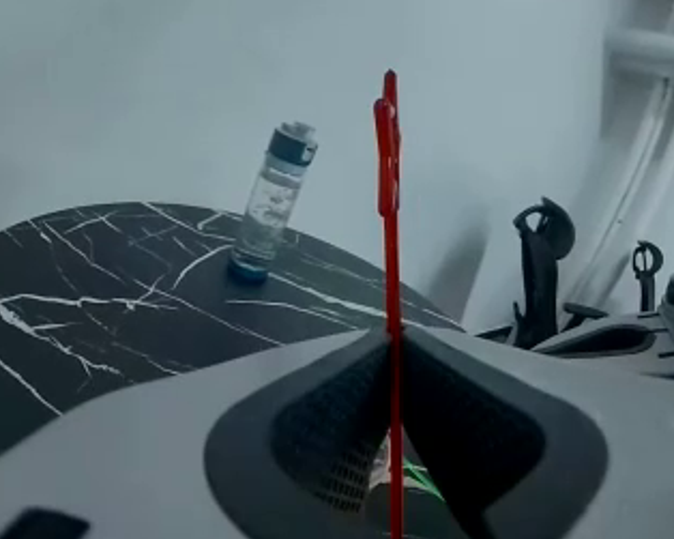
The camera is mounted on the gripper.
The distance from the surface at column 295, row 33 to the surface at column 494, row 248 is fifty-two inches.
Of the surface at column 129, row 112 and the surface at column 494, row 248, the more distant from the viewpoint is the surface at column 494, row 248.
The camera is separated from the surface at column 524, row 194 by fifty-four inches.
